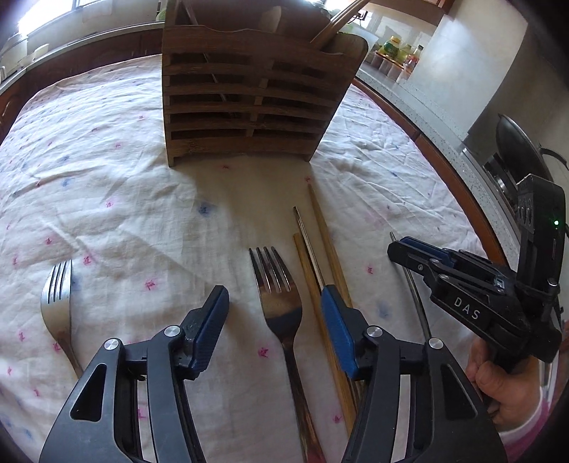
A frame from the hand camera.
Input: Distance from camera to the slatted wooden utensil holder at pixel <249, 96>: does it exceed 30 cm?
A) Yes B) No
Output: B
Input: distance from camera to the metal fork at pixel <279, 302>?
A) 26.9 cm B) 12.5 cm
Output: B
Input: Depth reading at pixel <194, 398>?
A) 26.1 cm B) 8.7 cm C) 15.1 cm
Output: B
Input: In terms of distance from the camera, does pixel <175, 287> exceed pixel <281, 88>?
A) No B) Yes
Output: A
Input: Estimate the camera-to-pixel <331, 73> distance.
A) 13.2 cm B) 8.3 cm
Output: A
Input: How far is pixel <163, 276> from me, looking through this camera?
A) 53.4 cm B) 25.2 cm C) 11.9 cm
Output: C
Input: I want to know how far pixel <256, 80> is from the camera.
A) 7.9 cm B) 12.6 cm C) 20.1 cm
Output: B
